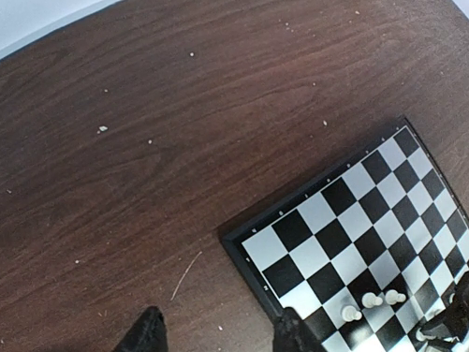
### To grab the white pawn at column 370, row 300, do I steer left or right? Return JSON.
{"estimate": "right"}

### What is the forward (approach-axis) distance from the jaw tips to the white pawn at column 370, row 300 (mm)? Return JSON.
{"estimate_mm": 126}

